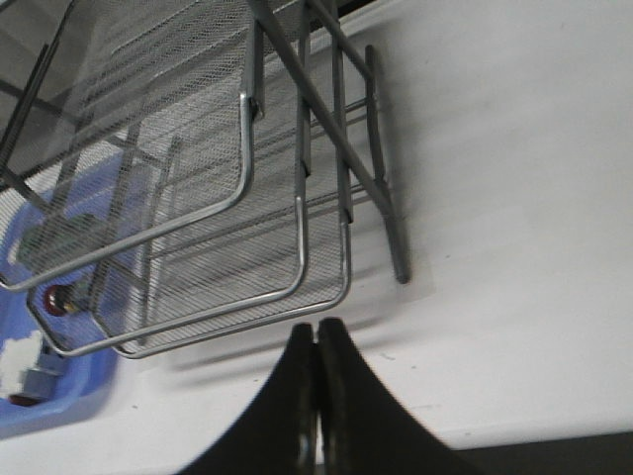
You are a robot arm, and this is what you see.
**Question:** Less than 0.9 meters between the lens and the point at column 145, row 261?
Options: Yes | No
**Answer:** Yes

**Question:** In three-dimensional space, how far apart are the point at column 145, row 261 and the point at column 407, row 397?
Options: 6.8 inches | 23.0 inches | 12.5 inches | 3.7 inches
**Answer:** 12.5 inches

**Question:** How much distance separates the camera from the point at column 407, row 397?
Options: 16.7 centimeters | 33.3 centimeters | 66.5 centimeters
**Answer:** 33.3 centimeters

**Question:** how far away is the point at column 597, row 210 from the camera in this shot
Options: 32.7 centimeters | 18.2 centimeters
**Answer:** 32.7 centimeters

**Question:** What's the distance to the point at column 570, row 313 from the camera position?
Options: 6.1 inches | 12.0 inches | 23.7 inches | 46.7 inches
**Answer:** 12.0 inches

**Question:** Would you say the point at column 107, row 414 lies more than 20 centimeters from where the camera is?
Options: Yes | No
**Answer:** Yes

